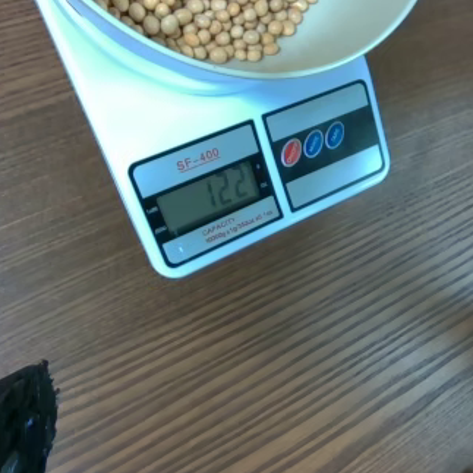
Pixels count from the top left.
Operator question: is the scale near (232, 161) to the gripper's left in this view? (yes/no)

yes

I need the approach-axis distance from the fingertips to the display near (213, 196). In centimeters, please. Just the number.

15.4

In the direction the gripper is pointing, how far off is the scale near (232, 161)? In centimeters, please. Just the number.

16.2

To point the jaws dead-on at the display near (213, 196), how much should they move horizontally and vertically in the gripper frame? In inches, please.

1.5 to the left / 0.8 down

